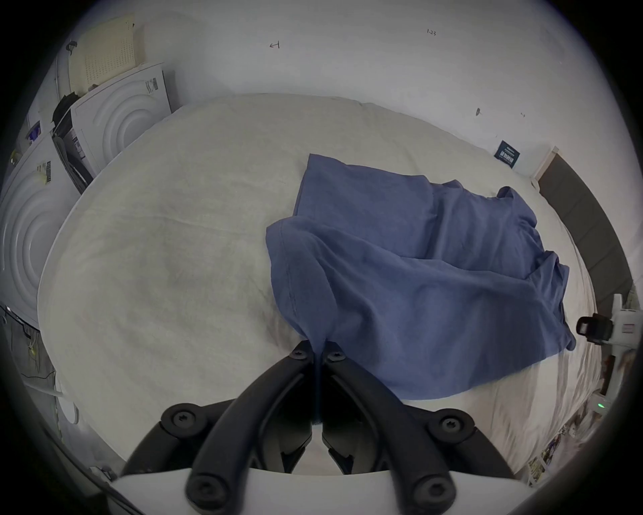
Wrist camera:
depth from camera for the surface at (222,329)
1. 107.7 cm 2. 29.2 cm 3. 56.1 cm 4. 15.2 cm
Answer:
4.
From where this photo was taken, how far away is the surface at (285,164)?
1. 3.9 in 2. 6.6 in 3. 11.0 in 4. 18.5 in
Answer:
3.
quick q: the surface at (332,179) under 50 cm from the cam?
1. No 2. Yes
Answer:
2.
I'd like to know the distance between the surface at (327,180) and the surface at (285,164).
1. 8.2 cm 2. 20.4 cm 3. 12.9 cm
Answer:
1.
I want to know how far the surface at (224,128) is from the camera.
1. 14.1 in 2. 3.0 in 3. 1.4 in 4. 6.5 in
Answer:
1.
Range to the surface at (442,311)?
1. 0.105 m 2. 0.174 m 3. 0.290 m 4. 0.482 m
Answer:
2.
